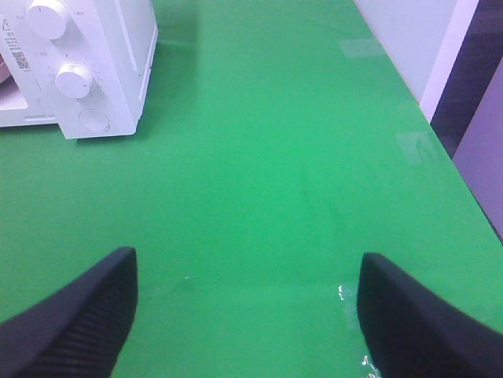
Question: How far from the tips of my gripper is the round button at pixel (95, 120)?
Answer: approx 0.428 metres

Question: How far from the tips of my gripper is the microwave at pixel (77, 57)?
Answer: approx 0.392 metres

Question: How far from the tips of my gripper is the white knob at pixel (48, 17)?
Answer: approx 0.372 metres

